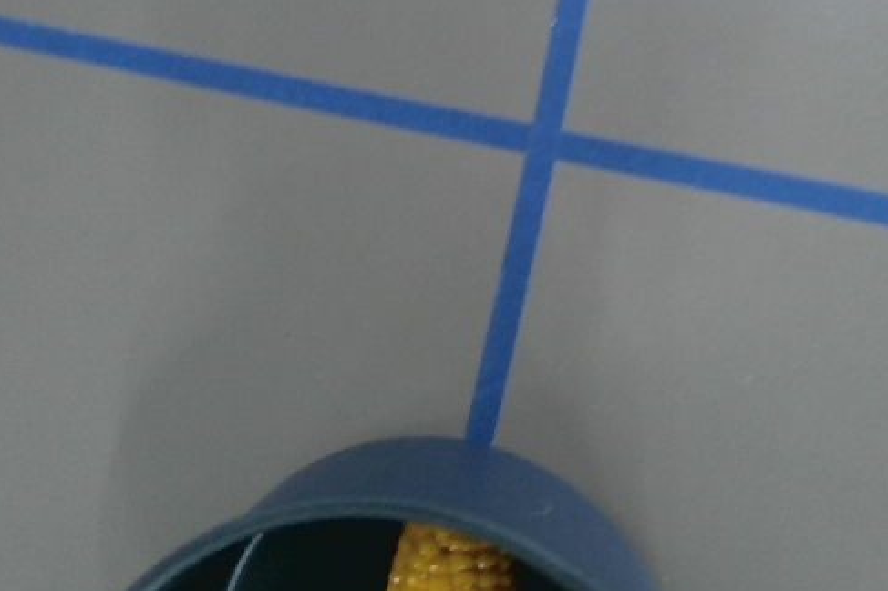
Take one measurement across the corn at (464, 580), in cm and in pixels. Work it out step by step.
Physical size ≈ 3.7 cm
Edge pixels: (389, 580), (513, 580)
Apparent size = 513 − 389 = 124 px
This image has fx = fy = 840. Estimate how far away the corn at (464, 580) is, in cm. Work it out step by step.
Distance from the camera = focal length × physical size / apparent size = 840 × 3.7 / 124 = 25.1 cm
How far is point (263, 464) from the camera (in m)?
0.288
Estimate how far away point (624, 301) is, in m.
0.277
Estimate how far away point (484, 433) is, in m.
0.281
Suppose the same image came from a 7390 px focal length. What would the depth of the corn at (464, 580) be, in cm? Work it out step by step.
Distance from the camera = focal length × physical size / apparent size = 7390 × 3.7 / 124 = 220.5 cm
